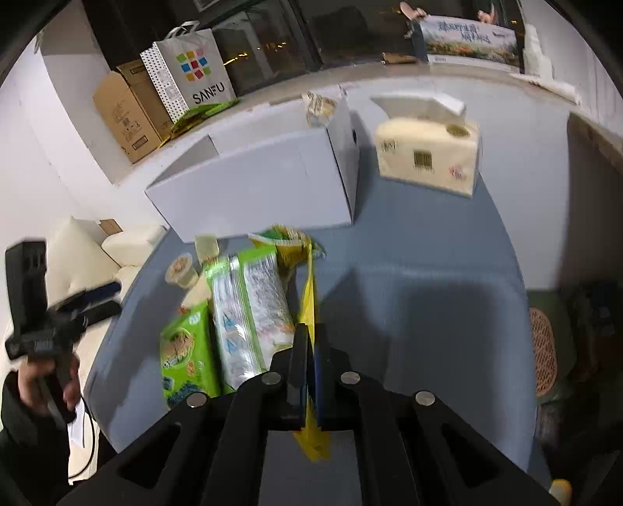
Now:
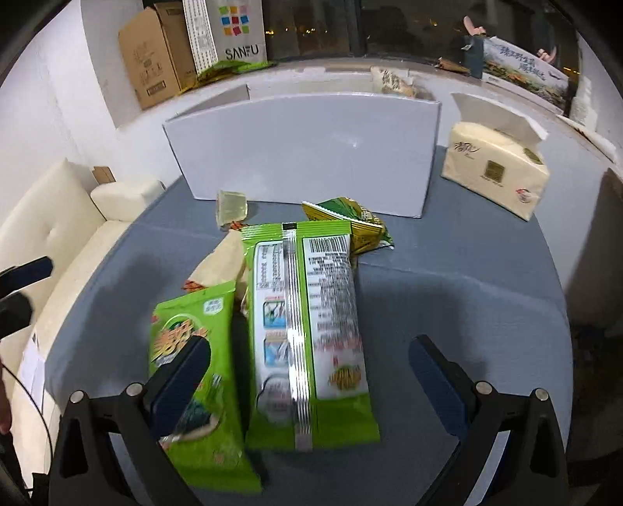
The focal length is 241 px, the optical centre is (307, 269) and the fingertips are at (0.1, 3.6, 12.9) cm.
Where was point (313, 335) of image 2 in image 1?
[256, 327]
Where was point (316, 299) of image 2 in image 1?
[255, 303]
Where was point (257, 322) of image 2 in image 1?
[220, 326]
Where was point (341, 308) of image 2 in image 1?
[272, 306]
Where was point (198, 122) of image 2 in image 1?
[169, 187]
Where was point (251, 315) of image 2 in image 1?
[216, 322]
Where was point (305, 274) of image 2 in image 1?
[246, 289]
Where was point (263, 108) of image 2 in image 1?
[213, 167]
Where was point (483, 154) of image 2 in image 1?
[407, 146]
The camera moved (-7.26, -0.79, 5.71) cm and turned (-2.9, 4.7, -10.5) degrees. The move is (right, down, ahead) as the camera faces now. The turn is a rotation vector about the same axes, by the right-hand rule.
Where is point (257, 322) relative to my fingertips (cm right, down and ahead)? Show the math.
In image 1: (220, 326)
Lens distortion: too large to triangulate
Depth ~ 13.8 cm
Right of the camera ~ -3.0 cm
Down from the camera ~ 3.2 cm
From the fingertips = (right, down, depth) - fingertips = (-3.0, 3.2, 13.8) - (0.1, 3.6, 12.9) = (-3.1, -0.4, 0.9) cm
Between the fingers? maybe
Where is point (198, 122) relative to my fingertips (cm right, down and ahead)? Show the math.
In image 1: (169, 187)
Lens distortion: too large to triangulate
Depth ~ 19.4 cm
Right of the camera ~ -11.1 cm
Down from the camera ~ -15.1 cm
From the fingertips = (right, down, depth) - fingertips = (-11.1, -15.1, 19.4) - (0.1, 3.6, 12.9) = (-11.2, -18.7, 6.5) cm
Between the fingers? no
